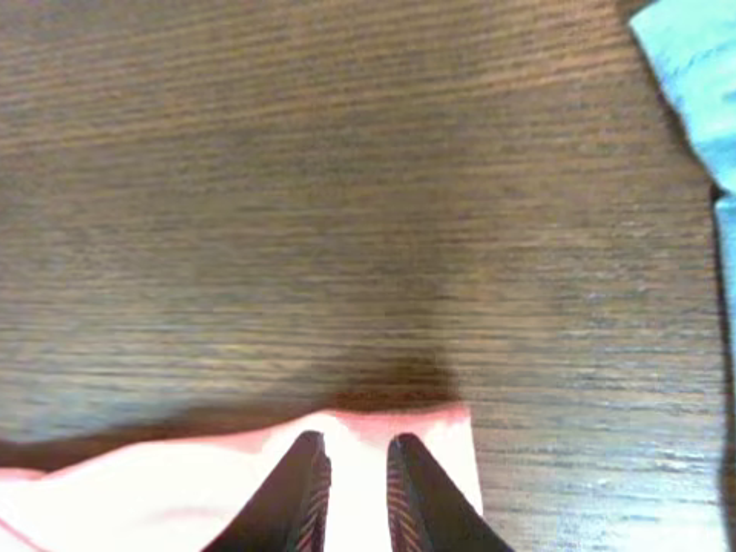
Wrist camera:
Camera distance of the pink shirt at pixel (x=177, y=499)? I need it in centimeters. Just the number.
14.0
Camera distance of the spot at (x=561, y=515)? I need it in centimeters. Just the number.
12.4
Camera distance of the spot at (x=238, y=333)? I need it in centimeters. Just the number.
14.3
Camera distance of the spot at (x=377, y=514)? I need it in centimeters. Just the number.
13.2
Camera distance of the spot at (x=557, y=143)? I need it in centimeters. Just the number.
11.9
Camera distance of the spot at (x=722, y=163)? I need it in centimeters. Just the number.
10.7
